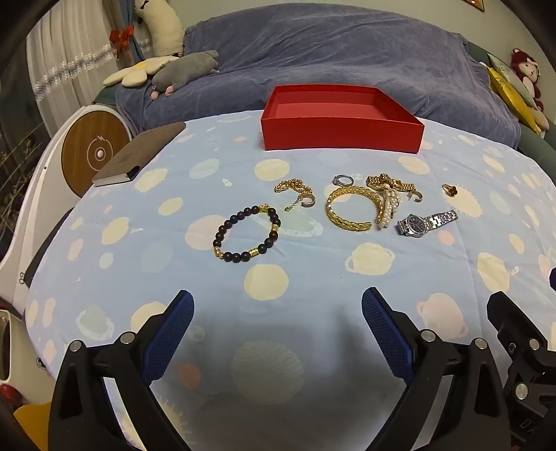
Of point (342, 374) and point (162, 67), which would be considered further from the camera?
point (162, 67)

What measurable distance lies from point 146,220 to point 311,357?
9.33 inches

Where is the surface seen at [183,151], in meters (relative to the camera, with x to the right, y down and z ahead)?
(-0.173, -0.148, 0.341)

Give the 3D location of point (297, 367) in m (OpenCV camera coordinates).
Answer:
(0.012, 0.088, 0.121)

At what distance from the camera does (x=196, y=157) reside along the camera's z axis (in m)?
0.316

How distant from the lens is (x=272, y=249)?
0.607 feet

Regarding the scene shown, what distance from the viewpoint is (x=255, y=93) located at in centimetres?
75.7

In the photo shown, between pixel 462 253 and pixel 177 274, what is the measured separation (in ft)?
0.896

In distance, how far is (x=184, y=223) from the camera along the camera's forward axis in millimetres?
219

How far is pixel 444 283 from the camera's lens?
0.462ft

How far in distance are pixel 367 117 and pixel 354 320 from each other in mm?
398

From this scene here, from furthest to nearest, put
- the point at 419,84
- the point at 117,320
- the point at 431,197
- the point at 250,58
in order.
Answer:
the point at 250,58 → the point at 419,84 → the point at 431,197 → the point at 117,320

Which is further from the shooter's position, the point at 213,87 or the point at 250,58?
the point at 250,58

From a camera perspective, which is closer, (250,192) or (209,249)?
(209,249)

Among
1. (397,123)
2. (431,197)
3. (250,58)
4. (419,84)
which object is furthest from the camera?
(250,58)

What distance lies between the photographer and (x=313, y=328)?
138mm

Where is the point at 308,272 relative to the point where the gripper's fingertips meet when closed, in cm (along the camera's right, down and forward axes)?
(2.3, -0.3, 3.7)

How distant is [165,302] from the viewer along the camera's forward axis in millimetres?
159

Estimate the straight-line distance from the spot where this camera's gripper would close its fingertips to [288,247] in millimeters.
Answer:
60

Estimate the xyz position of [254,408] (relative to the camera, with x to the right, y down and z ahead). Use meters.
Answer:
(-0.016, 0.112, 0.103)

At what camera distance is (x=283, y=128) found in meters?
0.268

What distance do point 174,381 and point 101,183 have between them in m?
0.414

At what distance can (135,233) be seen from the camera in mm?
219

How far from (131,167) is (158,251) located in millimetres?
223

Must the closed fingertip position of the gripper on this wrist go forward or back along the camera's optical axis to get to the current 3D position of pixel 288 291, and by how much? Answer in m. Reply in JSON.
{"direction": "forward", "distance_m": 0.028}

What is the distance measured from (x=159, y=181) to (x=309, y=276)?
26.3 centimetres

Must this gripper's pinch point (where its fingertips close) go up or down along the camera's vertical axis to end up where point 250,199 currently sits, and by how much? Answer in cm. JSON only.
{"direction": "up", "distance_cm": 7.2}
